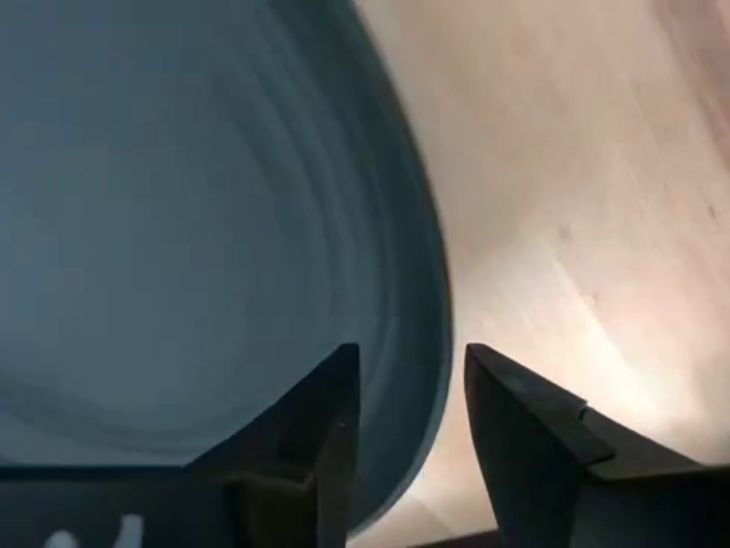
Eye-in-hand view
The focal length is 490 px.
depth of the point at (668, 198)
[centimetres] 10.0
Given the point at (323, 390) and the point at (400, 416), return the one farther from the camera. point at (400, 416)
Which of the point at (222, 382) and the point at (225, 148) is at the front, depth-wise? point at (225, 148)
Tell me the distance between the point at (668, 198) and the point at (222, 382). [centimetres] 12.1
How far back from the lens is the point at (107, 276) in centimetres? 13.1
